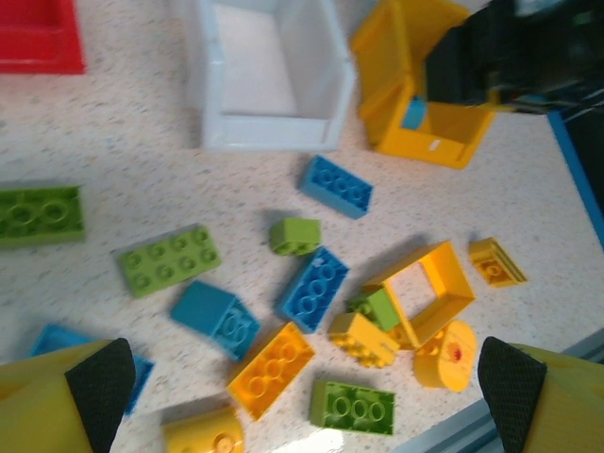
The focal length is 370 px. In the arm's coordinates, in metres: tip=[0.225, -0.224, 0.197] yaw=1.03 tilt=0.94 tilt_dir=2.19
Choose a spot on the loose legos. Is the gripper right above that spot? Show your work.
Loose legos: pixel (316, 288)
Where the gripper would land: (175, 361)
Gap right in the picture ≈ 0.099 m
Gap up in the picture ≈ 0.056 m
Picture right, in the arm's axes = (cos(yaw), sin(yaw)) = (cos(1.03), sin(1.03)) = (0.515, 0.857)
Picture up, in the arm's axes = (-sin(yaw), cos(yaw)) = (-0.857, 0.515)
Move = gap right × picture right + gap up × picture up = 0.099 × (0.515, 0.857) + 0.056 × (-0.857, 0.515) = (0.003, 0.114) m
Target = tip + move = (0.225, -0.224) + (0.003, 0.114) = (0.228, -0.110) m
Length of the move = √(0.003² + 0.114²) = 0.114 m
Lined up (within 0.02 m)? 0.114 ≥ 0.02, so no
